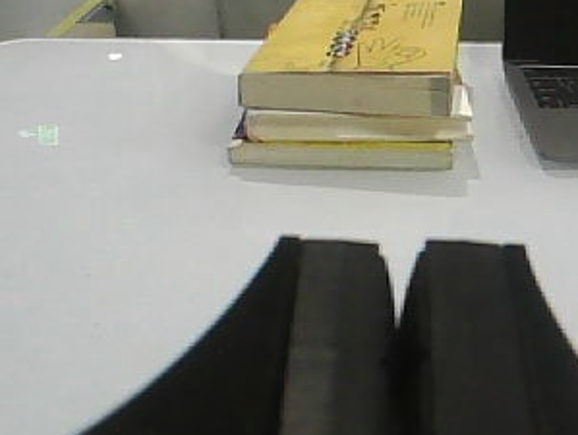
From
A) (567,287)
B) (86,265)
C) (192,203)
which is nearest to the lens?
(567,287)

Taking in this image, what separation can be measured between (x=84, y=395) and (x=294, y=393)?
374 mm

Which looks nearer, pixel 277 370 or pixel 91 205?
pixel 277 370

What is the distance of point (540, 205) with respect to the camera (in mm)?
593

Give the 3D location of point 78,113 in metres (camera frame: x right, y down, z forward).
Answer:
(-0.164, -0.083, 0.766)

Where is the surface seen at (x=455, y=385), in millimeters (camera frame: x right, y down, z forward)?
(15, 15, 86)

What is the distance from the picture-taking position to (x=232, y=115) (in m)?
0.752

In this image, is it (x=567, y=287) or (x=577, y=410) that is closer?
(x=577, y=410)

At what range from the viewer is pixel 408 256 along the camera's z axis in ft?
1.789

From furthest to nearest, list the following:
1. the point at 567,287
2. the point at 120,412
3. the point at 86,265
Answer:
the point at 86,265
the point at 567,287
the point at 120,412

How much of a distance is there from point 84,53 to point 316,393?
85.6cm

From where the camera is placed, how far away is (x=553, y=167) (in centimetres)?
64.3

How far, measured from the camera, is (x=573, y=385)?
0.287ft

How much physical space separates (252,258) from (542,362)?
18.16 inches

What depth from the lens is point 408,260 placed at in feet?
1.775

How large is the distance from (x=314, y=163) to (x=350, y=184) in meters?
0.037

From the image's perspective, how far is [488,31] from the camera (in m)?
1.089

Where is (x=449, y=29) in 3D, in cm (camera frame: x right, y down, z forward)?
(12.1, -14.2, 70.6)

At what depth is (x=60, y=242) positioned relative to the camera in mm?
576

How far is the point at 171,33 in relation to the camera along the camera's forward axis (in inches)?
44.28

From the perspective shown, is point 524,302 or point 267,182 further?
point 267,182
